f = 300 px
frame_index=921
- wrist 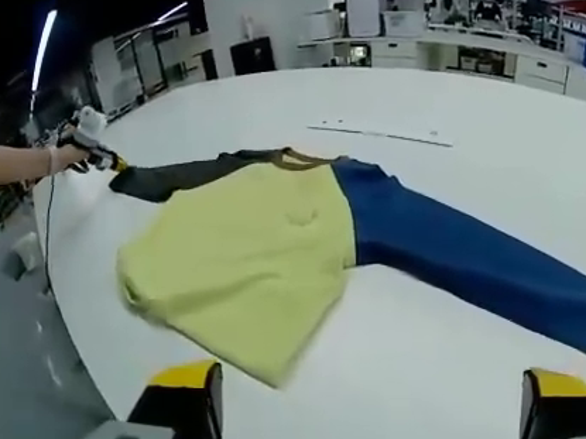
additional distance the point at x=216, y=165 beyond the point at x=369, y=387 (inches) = 13.4
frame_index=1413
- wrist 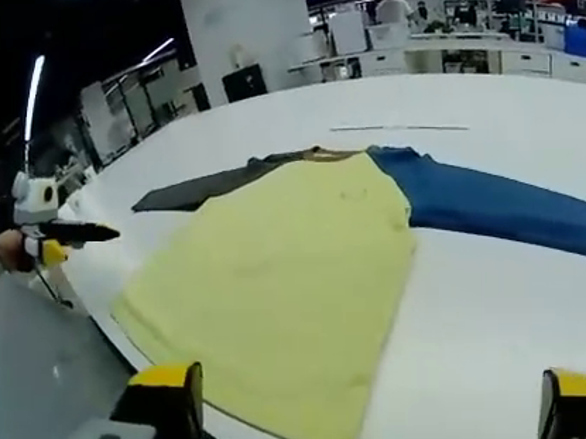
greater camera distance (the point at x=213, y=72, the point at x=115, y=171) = point at x=213, y=72
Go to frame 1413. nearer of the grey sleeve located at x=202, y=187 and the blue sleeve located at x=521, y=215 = blue sleeve
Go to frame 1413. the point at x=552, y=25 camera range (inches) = 56.4
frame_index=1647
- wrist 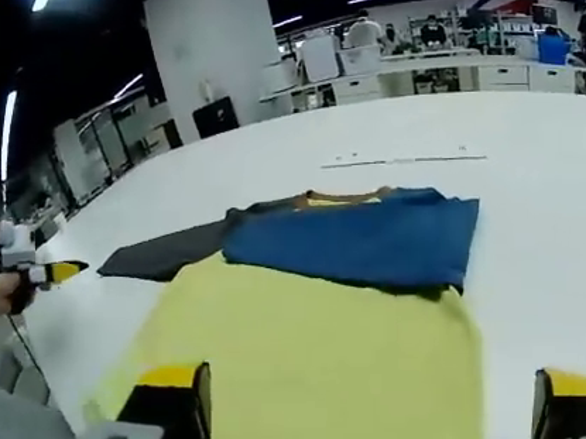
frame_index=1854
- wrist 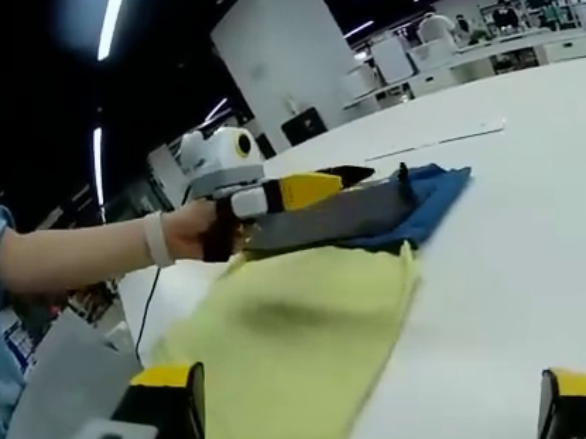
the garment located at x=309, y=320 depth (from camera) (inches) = 10.1
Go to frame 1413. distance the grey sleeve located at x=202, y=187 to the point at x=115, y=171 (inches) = 38.5
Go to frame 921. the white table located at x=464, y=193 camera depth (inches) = 13.0
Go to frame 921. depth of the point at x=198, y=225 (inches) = 15.6
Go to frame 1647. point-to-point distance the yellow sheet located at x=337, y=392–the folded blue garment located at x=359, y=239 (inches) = 6.7
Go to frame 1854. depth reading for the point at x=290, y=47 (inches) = 111.1
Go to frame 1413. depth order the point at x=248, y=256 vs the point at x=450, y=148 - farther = point at x=450, y=148
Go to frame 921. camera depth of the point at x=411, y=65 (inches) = 79.7
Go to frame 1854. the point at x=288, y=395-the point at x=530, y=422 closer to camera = point at x=530, y=422
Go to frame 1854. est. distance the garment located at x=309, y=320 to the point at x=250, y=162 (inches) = 6.7
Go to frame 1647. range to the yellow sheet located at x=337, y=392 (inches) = 7.0
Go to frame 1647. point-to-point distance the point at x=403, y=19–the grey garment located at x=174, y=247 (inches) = 259.0
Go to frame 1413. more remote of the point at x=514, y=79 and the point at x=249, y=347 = point at x=514, y=79
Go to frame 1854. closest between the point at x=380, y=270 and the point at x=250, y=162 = point at x=380, y=270
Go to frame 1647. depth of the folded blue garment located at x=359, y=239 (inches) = 12.2
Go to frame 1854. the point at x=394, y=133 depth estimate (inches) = 27.2
